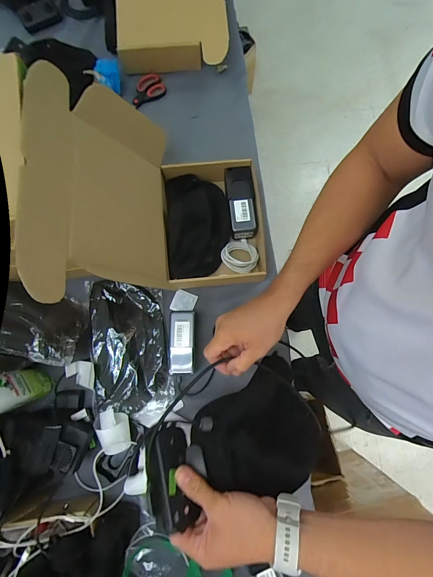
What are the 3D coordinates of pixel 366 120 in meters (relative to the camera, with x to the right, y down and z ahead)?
(0.766, -0.855, 1.471)

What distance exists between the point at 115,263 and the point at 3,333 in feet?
0.820

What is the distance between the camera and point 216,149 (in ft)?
2.491

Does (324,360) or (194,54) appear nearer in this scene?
(324,360)

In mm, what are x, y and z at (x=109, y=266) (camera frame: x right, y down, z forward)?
(-174, -35, 471)

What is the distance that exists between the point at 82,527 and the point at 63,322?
1.180 feet

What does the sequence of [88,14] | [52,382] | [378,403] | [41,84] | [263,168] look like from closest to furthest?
1. [378,403]
2. [41,84]
3. [52,382]
4. [88,14]
5. [263,168]

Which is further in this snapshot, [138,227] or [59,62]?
[59,62]

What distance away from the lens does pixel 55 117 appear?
1.458 ft

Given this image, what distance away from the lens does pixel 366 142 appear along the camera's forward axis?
36.8 centimetres

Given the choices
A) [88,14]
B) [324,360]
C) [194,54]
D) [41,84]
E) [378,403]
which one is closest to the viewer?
[378,403]

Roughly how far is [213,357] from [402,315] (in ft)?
0.779

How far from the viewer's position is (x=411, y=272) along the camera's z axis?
10.44 inches

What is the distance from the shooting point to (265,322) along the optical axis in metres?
0.381

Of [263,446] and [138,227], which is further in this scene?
[138,227]

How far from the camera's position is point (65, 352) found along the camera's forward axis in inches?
21.57

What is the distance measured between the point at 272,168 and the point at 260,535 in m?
1.535

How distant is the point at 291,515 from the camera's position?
0.996 ft

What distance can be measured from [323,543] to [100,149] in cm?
63.7

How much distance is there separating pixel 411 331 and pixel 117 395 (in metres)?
0.523

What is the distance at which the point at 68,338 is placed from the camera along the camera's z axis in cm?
56.3

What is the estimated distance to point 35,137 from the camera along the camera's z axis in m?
0.416

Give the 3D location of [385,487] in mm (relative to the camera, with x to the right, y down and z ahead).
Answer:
(536, 630, 914)
